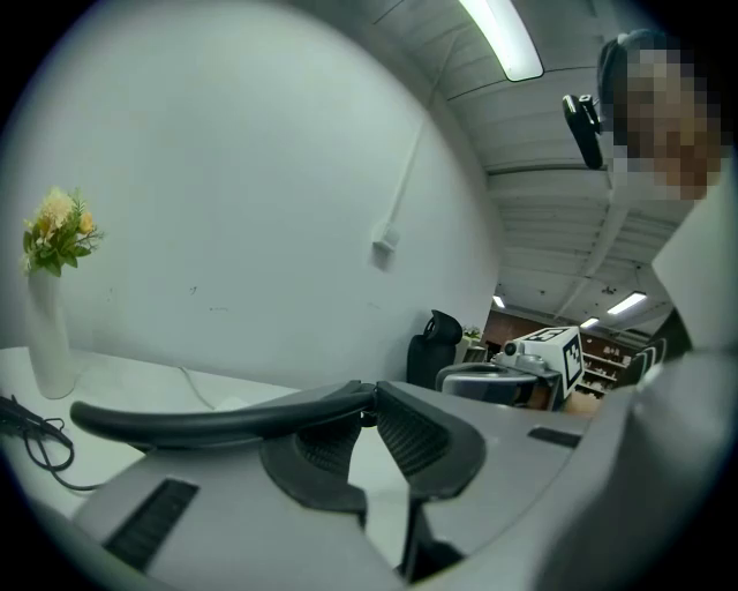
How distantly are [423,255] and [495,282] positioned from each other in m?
1.634

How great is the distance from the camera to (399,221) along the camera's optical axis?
0.709 m

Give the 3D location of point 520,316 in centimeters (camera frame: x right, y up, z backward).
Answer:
(399.8, -55.7, -374.2)

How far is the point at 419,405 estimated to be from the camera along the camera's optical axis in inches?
2.86

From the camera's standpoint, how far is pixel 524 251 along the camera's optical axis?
2.154m

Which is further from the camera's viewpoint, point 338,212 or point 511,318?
point 511,318

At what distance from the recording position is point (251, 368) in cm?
45.0

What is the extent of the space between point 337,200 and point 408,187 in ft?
1.254

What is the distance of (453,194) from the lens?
958 millimetres

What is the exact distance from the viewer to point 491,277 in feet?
5.673

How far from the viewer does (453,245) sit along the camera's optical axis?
3.414ft

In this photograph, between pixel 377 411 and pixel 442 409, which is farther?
pixel 377 411

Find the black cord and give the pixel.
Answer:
(25, 426)

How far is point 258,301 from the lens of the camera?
44.3 cm

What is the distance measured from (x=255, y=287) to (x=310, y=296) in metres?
0.168

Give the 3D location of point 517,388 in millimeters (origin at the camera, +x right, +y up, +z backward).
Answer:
(147, -92, -130)

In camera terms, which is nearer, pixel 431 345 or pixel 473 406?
pixel 473 406

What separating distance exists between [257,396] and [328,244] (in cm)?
49.6
